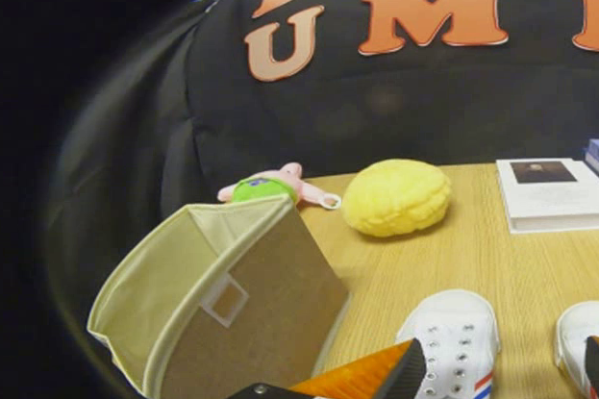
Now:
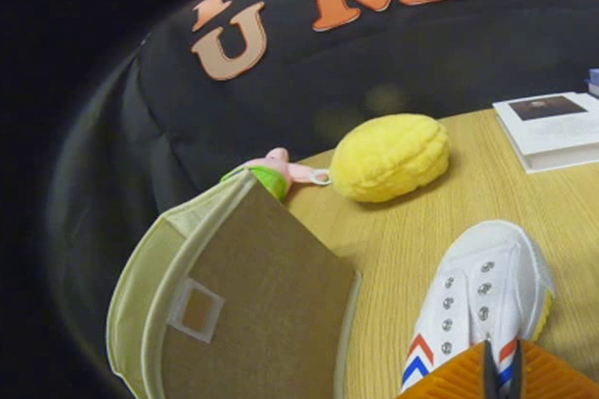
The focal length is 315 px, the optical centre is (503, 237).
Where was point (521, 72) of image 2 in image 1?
[530, 129]
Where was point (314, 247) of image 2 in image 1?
[322, 265]
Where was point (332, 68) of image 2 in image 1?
[359, 96]
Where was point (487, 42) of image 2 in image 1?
[504, 99]
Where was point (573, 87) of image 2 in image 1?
[573, 152]
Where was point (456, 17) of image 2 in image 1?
[486, 66]
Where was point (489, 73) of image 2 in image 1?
[501, 126]
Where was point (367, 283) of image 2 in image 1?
[356, 303]
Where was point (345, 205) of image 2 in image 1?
[348, 232]
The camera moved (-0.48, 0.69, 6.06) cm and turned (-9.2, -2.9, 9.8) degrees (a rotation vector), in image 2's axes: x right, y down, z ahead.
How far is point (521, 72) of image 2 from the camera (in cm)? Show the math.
In image 1: (530, 129)
Lens distortion: too large to triangulate
Depth: about 65.6 cm
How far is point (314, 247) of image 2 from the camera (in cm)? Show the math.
In image 1: (322, 265)
Lens distortion: too large to triangulate
Depth: about 23.1 cm
